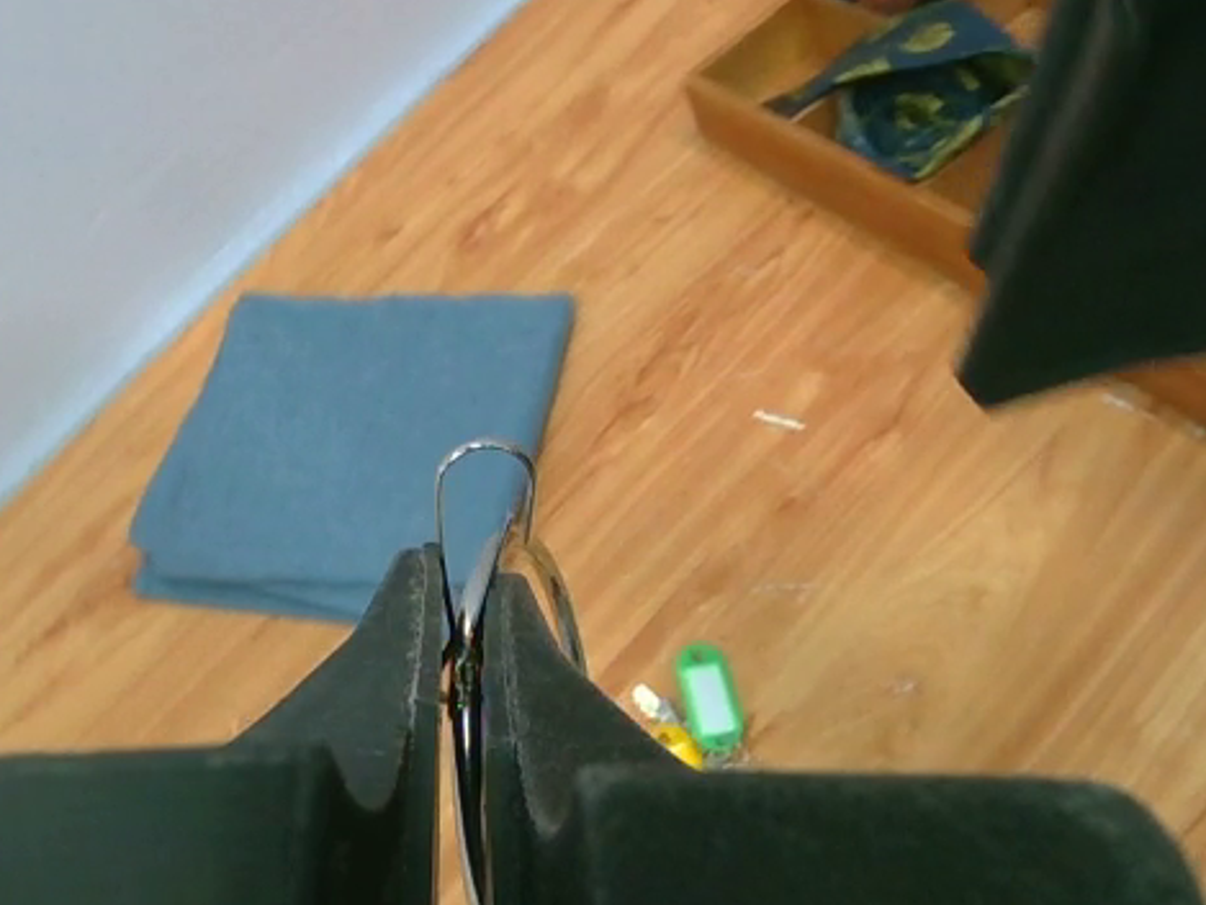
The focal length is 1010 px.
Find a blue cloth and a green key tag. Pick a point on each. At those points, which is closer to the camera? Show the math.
Blue cloth: pixel (286, 494), depth ≈ 58.2 cm
Green key tag: pixel (716, 718), depth ≈ 42.4 cm
Comparison: 42.4 < 58.2
Answer: green key tag
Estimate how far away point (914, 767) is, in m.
0.39
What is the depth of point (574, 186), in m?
0.65
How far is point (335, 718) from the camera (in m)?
0.09
